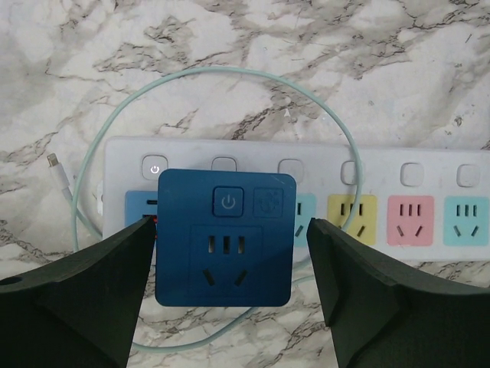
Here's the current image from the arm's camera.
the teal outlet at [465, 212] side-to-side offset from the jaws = 15.8 cm right
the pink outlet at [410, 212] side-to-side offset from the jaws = 11.7 cm right
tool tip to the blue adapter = 2.3 cm
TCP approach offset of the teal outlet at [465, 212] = 3.8 cm
